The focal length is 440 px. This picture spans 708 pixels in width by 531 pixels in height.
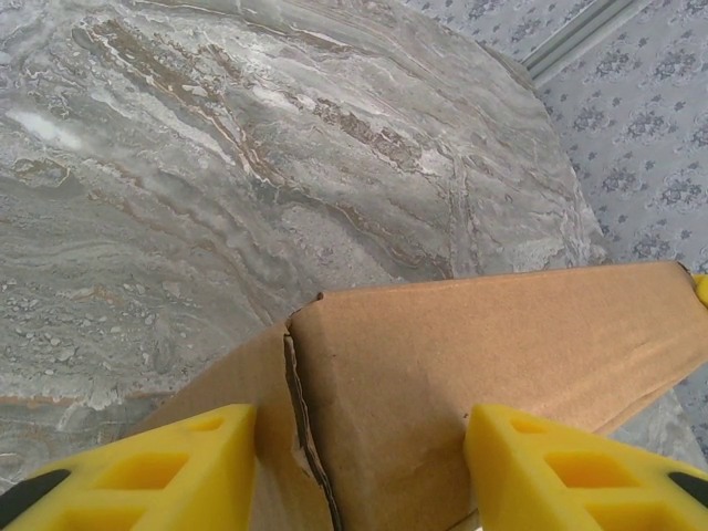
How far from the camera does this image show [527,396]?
0.116 metres

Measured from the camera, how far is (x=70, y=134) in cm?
22.9

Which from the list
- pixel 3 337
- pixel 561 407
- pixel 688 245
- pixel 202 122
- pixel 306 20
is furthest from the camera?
pixel 688 245

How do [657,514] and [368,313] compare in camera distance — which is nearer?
[657,514]

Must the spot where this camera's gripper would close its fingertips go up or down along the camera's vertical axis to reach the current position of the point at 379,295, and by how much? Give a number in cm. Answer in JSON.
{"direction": "up", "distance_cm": 2.8}

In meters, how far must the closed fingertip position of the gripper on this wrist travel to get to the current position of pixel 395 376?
0.013

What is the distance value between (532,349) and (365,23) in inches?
17.17

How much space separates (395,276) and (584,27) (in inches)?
24.41

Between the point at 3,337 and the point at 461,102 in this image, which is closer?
the point at 3,337

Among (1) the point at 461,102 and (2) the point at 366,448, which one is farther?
(1) the point at 461,102

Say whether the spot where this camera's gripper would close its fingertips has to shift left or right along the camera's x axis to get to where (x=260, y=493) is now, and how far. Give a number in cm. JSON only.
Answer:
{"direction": "left", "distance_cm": 2.2}

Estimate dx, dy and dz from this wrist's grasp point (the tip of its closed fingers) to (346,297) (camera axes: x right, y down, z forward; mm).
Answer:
(-4, -28, 5)

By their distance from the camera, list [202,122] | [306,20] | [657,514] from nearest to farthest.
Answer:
[657,514]
[202,122]
[306,20]

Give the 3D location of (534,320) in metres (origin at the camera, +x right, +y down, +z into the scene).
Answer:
(0.055, 0.017, 0.136)

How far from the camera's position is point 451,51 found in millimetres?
562

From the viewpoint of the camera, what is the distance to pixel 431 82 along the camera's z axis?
498mm

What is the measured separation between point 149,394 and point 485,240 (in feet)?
1.096

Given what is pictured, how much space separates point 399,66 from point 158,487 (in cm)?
47.5

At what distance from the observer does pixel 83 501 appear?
57 millimetres

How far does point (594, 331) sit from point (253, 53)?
0.312m

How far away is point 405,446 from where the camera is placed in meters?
0.087

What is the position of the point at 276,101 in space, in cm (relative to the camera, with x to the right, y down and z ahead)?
(-6.4, -12.7, 33.2)

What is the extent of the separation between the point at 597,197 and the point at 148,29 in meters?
0.679

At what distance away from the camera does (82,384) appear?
0.191m

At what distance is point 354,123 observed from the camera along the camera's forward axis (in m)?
0.381

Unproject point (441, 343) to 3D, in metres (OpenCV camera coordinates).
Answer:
(0.020, 0.019, 0.107)

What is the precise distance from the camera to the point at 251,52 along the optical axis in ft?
1.104
